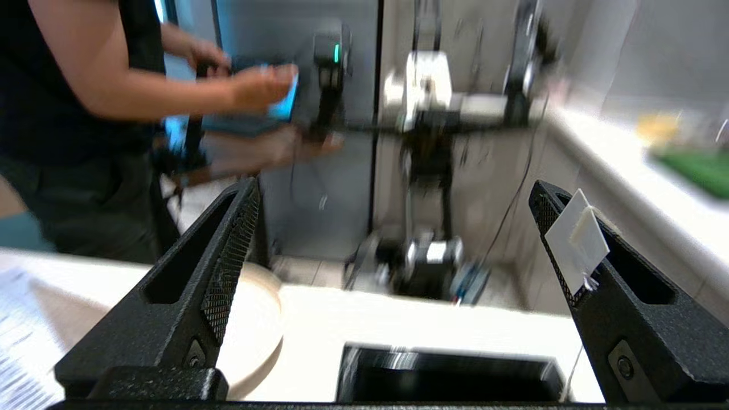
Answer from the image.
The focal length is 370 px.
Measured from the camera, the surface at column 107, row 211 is 28.9 inches away.
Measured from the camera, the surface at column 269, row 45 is 52.7 inches away.
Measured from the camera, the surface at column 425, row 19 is 50.0 inches away.
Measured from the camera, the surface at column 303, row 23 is 51.6 inches away.
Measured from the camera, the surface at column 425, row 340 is 16.8 inches away.
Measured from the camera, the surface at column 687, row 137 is 45.4 inches away.
